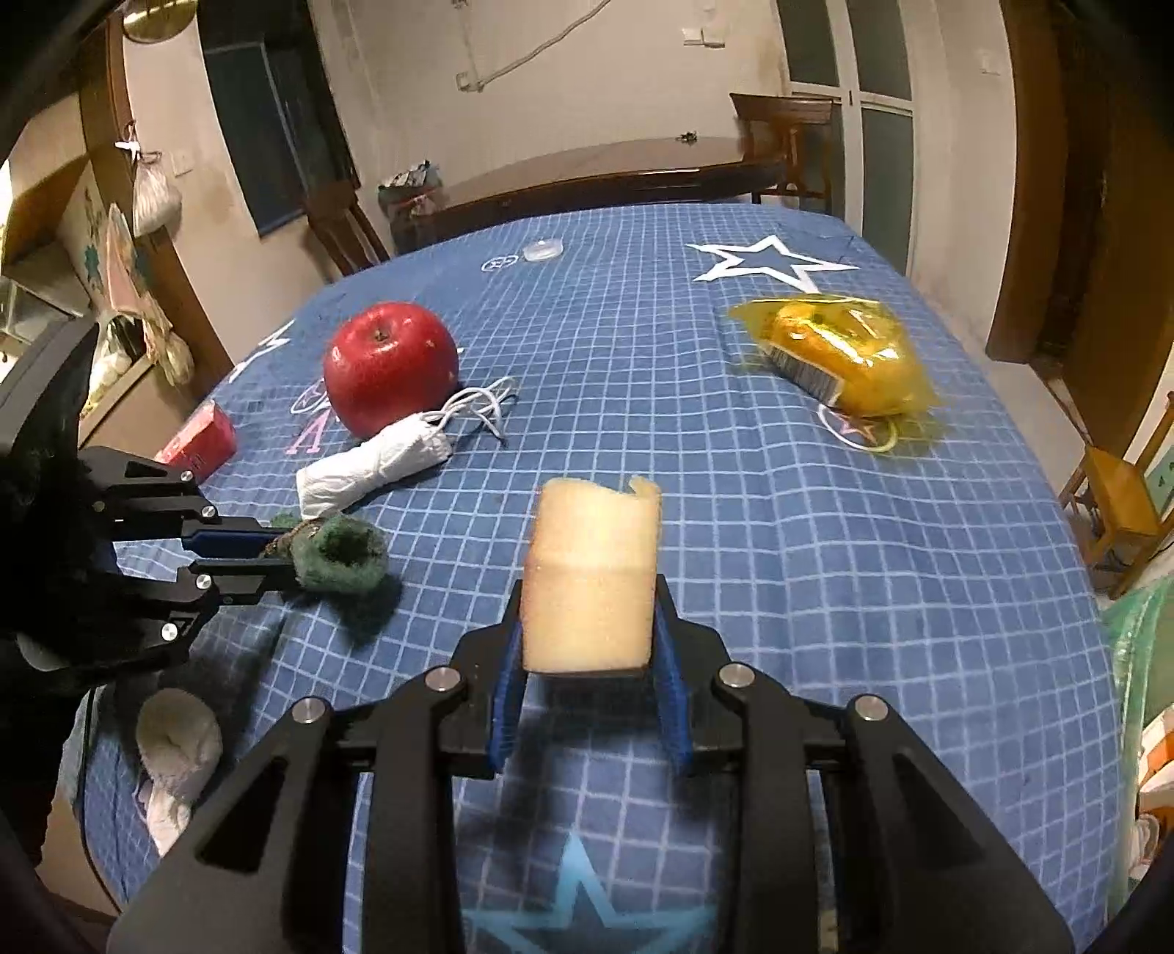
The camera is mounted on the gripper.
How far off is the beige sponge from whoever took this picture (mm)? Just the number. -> 118
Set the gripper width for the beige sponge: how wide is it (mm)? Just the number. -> 36
